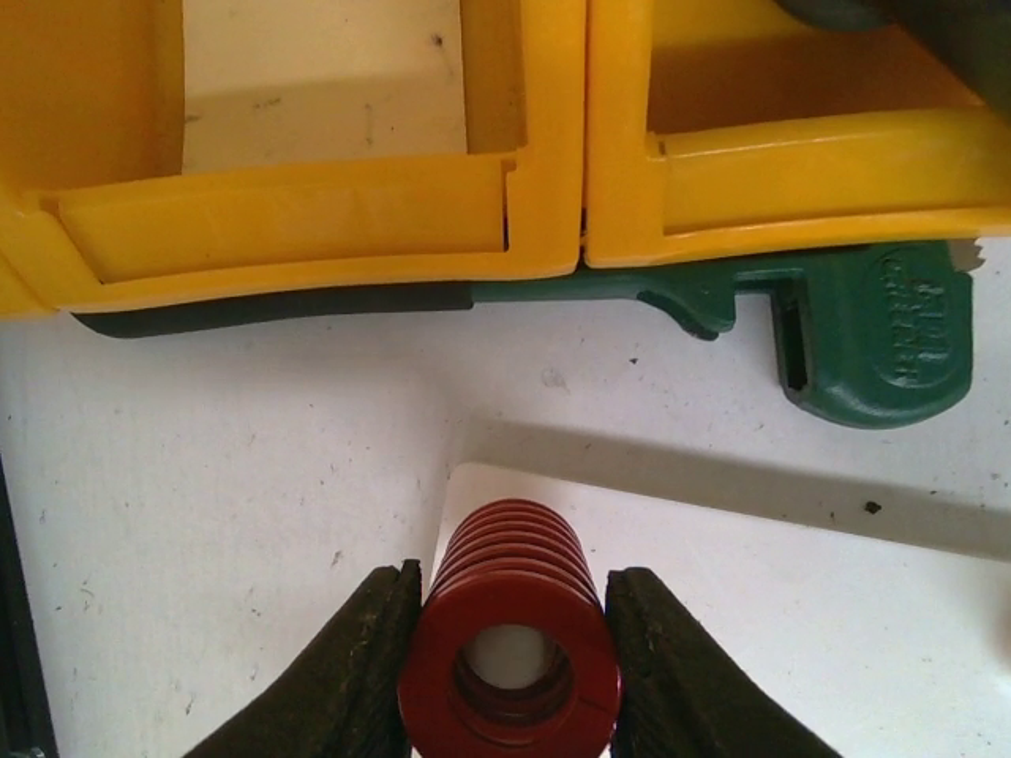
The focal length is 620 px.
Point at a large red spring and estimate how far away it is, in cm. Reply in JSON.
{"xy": [514, 583], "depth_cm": 7.9}
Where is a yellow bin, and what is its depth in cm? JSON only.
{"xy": [749, 130], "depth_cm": 11.8}
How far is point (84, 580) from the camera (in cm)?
16.3
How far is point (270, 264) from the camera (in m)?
0.131
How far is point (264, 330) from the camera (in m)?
0.164
